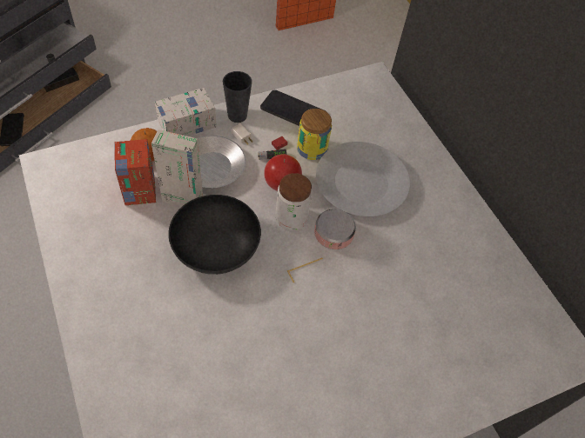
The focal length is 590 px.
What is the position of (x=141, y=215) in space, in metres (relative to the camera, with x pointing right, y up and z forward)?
(-0.325, 0.007, 1.254)

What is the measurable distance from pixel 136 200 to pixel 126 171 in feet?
0.329

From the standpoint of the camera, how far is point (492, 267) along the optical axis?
4.095 ft

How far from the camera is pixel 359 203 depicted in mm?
1309

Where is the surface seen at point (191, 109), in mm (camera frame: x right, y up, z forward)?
(-231, 254, 1345)

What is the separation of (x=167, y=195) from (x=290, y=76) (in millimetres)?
1361

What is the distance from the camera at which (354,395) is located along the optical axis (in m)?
1.073

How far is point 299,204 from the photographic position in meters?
1.179

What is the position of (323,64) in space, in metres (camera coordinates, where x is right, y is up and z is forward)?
(0.132, 0.663, 2.524)

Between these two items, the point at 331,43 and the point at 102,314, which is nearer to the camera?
the point at 102,314

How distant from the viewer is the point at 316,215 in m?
1.289

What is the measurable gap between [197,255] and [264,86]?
54.07 inches

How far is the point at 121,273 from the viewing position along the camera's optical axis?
1.174m

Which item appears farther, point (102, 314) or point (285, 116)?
point (285, 116)

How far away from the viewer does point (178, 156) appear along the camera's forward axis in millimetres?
1132

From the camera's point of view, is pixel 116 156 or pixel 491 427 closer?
pixel 116 156

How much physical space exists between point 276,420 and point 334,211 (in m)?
0.447

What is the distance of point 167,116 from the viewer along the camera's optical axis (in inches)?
52.22

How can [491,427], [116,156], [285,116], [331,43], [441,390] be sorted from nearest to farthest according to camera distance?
[441,390] → [116,156] → [285,116] → [491,427] → [331,43]

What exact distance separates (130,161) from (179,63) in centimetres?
141.2

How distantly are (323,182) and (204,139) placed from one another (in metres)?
0.296

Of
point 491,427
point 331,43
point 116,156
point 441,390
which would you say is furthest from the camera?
point 331,43

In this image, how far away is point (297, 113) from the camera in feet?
4.735
